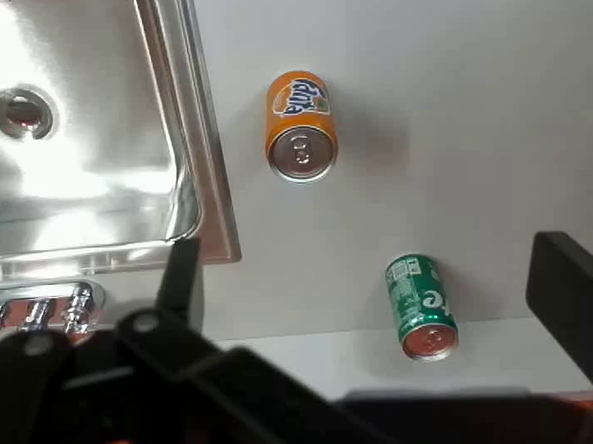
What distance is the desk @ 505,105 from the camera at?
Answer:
I'd estimate 558 mm.
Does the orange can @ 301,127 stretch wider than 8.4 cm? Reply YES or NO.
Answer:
NO
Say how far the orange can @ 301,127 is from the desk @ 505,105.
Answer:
roughly 211 mm
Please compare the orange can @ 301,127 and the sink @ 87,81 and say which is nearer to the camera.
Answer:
I'd say the orange can.
